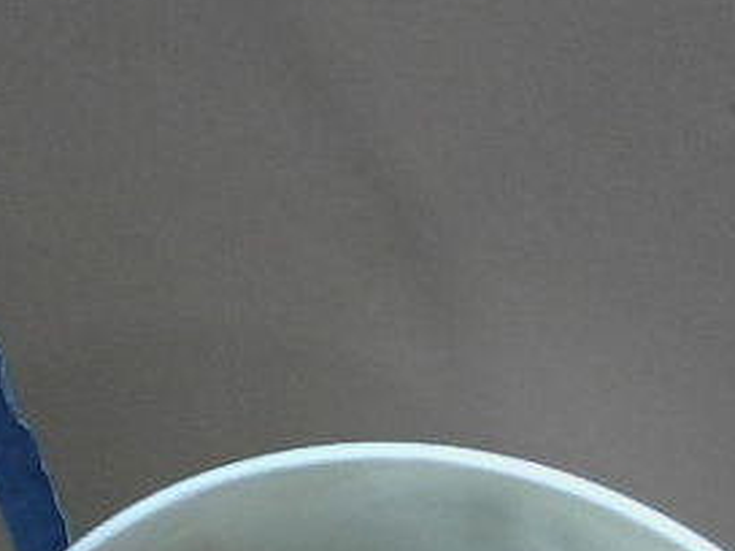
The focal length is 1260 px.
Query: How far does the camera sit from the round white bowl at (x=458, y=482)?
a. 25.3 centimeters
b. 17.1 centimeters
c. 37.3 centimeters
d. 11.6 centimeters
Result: b.
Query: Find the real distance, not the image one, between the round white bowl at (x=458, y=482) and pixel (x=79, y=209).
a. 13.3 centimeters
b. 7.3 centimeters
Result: b.
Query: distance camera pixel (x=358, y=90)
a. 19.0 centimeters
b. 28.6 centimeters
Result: a.
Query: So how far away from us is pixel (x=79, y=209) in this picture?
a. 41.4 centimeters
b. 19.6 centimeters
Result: b.
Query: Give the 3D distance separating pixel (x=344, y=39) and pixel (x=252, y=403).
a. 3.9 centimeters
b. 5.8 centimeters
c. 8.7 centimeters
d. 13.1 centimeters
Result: b.
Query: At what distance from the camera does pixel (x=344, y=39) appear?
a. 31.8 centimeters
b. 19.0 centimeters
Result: b.
